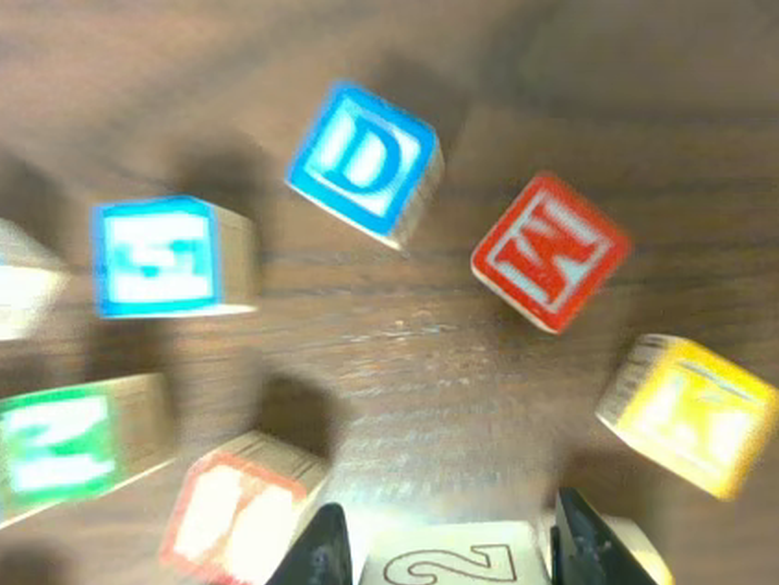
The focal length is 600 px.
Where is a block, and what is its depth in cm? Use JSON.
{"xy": [552, 250], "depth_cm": 15.4}
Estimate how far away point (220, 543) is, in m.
0.162
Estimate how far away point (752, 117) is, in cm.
18.0
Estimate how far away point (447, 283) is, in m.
0.187
